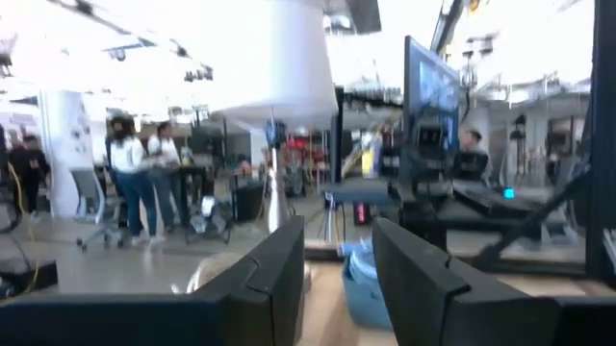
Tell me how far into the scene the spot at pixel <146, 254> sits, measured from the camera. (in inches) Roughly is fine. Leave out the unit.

115

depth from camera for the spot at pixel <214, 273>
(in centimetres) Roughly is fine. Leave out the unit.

45

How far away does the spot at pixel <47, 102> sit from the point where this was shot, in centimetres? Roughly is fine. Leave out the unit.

396

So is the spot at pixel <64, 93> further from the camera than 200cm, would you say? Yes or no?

Yes.

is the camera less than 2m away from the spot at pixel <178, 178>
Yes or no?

No.

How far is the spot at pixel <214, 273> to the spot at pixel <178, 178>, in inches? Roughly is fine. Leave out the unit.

137

